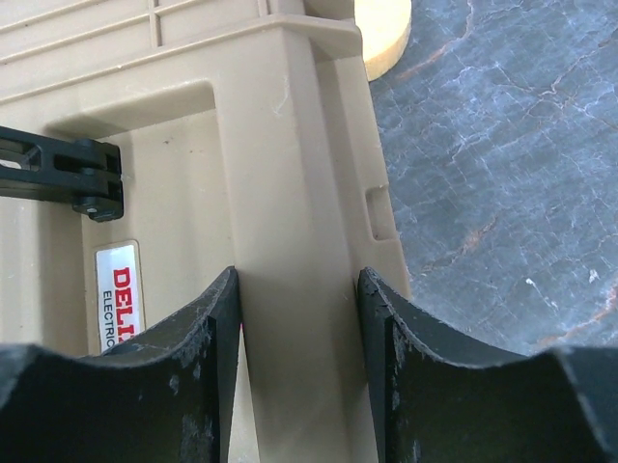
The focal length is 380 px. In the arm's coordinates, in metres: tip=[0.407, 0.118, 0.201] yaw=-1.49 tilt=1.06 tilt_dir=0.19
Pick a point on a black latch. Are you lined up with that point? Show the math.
Black latch: pixel (42, 168)
Where the gripper would land if it went straight down: (302, 277)
Offset right in the picture ≈ -0.099 m
Offset up in the picture ≈ 0.043 m
Picture right, in the arm's axes = (cos(yaw), sin(yaw)) = (cos(-1.49), sin(-1.49)) = (0.081, -0.997)
Picture up, in the arm's axes = (-sin(yaw), cos(yaw)) = (0.997, 0.081)
Move = offset right × picture right + offset up × picture up = -0.099 × (0.081, -0.997) + 0.043 × (0.997, 0.081) = (0.035, 0.102) m
Target = tip + move = (0.407, 0.118) + (0.035, 0.102) = (0.442, 0.220) m
Distance to move = √(0.035² + 0.102²) = 0.108 m
Lined up (within 0.02 m)? 0.108 ≥ 0.02, so no
